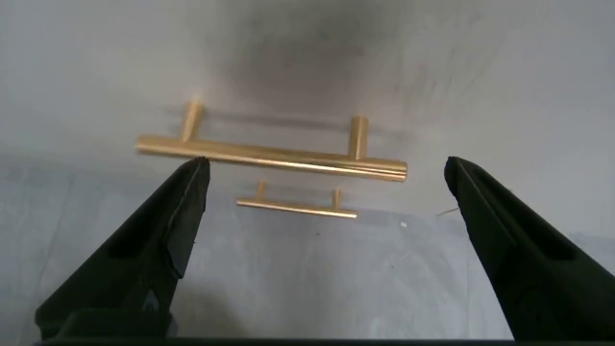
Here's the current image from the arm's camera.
Prompt: Estimate the distance that separates the surface at (x=29, y=306) and the surface at (x=392, y=290). I need it in inches. Use a full sentence.
Response: The distance from the surface at (x=29, y=306) to the surface at (x=392, y=290) is 26.1 inches.

Prompt: Give the depth of the surface at (x=271, y=260) relative to the camera. I need it in inches. Use a full sentence.
Response: Relative to the camera, the surface at (x=271, y=260) sits at a depth of 22.1 inches.

Prompt: What's the range from the camera to the surface at (x=271, y=252)? I need it in inches. Use a full sentence.
Response: The depth at the surface at (x=271, y=252) is 22.3 inches.

Prompt: Along the viewing direction, how far away is the surface at (x=29, y=306)? I need it in inches. Use a full sentence.
Response: The surface at (x=29, y=306) appears at a camera distance of 22.7 inches.

Prompt: I want to know how far the surface at (x=392, y=290) is from the camera. I need it in inches. Use a full sentence.
Response: The camera is separated from the surface at (x=392, y=290) by 20.9 inches.

Prompt: How much distance separates the camera from the surface at (x=76, y=190)? I need it in inches. Use a full sentence.
Response: The surface at (x=76, y=190) is at a depth of 24.1 inches.

Prompt: Distance of the surface at (x=398, y=228) from the lens? I need it in inches. Use a full sentence.
Response: From the viewpoint of this photo, the surface at (x=398, y=228) is 21.8 inches away.

